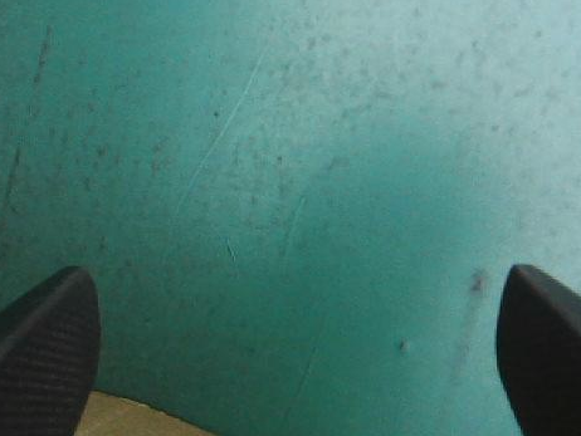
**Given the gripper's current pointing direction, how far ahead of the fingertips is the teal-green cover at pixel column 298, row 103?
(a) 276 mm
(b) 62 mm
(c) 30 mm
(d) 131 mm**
d

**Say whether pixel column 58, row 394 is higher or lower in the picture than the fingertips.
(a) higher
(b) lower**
b

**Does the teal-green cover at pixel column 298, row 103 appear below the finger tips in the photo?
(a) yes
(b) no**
b

